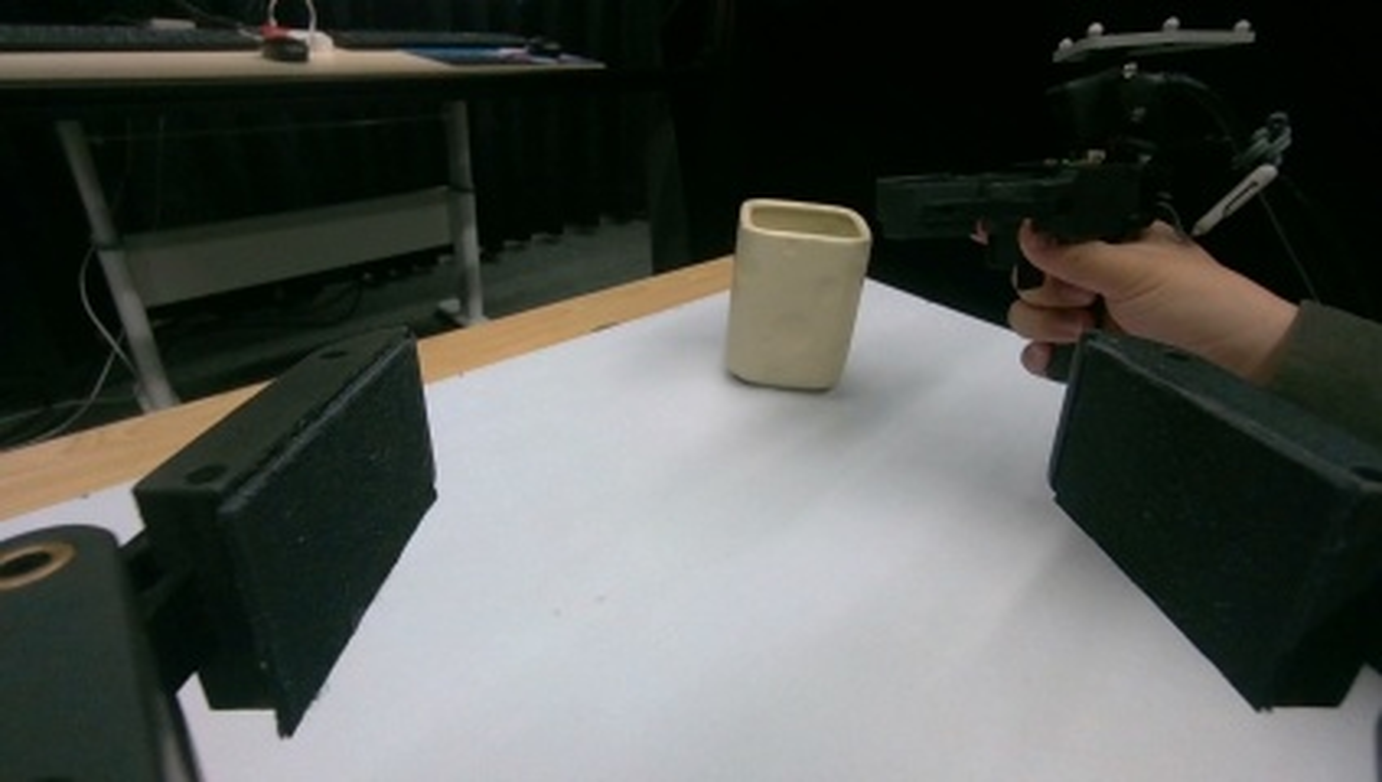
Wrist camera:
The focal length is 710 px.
Prompt: Determine the physical width of the cup.
a: 7.9 cm
b: 4.2 cm
Response: a

Prompt: What's the end-to-end length of the cup?
a: 23.0 cm
b: 3.9 cm
c: 7.1 cm
d: 12.8 cm
Response: d

